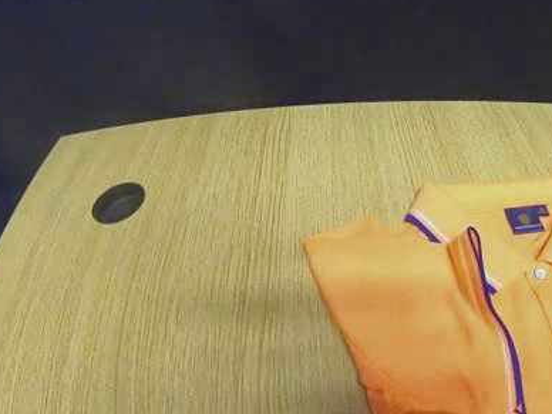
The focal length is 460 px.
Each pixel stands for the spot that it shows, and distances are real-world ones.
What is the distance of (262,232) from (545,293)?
225mm

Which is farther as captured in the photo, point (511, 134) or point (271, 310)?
point (511, 134)

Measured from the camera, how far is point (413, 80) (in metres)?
0.45

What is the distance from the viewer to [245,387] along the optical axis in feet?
0.89

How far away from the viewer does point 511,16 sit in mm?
372

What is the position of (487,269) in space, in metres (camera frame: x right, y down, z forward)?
(0.147, 0.050, 0.292)

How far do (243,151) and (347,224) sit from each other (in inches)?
6.20

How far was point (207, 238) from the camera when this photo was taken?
37.5 cm

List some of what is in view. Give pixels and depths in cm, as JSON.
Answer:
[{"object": "wooden table", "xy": [147, 372], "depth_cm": 29.3}, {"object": "orange polo shirt", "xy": [545, 330], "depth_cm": 25.1}]

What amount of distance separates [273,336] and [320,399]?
0.06 m

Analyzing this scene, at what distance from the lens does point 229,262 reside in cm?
35.3

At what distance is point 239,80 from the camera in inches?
18.54

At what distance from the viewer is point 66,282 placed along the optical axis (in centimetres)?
37.0

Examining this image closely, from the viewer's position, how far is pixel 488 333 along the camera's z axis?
0.26m

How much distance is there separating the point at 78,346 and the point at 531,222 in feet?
1.25

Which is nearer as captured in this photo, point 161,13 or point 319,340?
point 319,340

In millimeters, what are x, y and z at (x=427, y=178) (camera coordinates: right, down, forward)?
(133, -30, 388)
